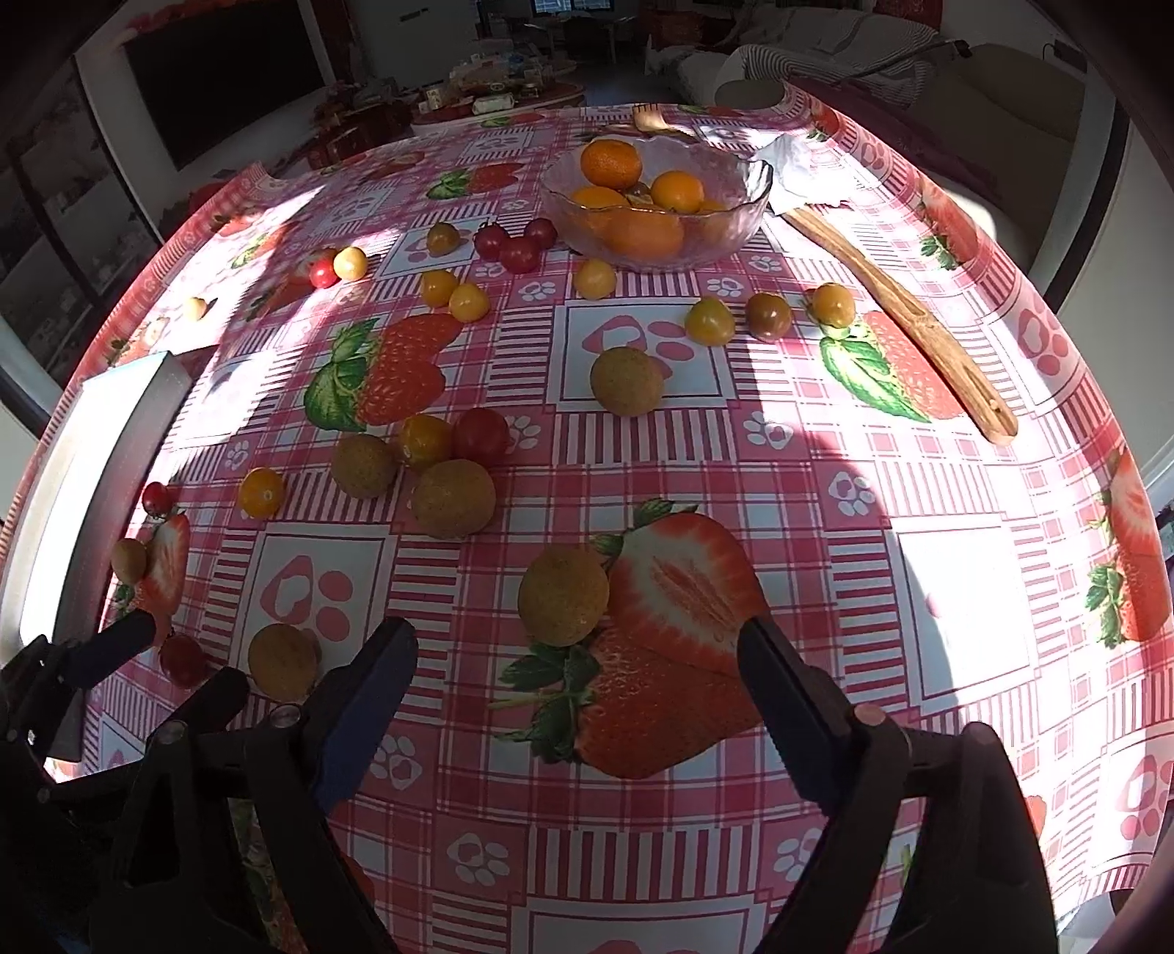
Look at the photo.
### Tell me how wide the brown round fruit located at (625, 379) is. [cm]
2.7 centimetres

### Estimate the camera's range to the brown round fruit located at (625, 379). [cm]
15.5 centimetres

